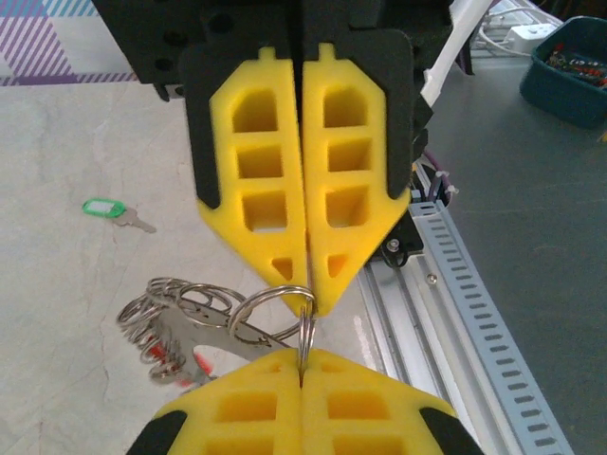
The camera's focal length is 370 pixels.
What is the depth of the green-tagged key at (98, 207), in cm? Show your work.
Actual size: about 5.0 cm
Opposite edges: (82, 206), (125, 210)
Size in the image = sqrt((125 - 82)^2 + (210 - 206)^2) = 43 px
Depth = focal length * actual size / size in the image = 370 * 5.0 / 43 = 43.0 cm
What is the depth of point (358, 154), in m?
0.092
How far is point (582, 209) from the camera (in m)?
0.454
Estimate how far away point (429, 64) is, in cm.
12.6
